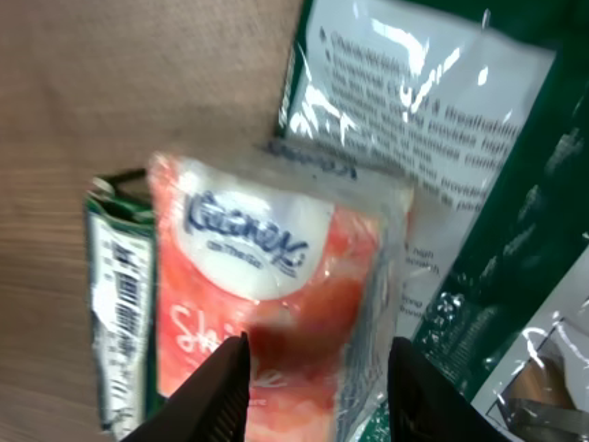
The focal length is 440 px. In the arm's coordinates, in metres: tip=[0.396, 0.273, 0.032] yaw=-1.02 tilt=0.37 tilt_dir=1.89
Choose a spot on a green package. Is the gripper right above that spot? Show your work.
Green package: pixel (120, 221)
Where the gripper would land: (319, 353)
Error right in the image ≈ -0.062 m
Error up in the image ≈ 0.017 m
Image right, in the arm's axes = (cos(yaw), sin(yaw)) = (cos(-1.02), sin(-1.02)) = (0.523, -0.852)
Image up, in the arm's axes = (-sin(yaw), cos(yaw)) = (0.852, 0.523)
Move = error right × image right + error up × image up = -0.062 × (0.523, -0.852) + 0.017 × (0.852, 0.523) = (-0.018, 0.062) m
Goal = tip + move = (0.396, 0.273) + (-0.018, 0.062) = (0.378, 0.335) m
Distance to move = √((-0.018)² + 0.062²) = 0.065 m
Lined up (within 0.02 m)? 0.065 ≥ 0.02, so no
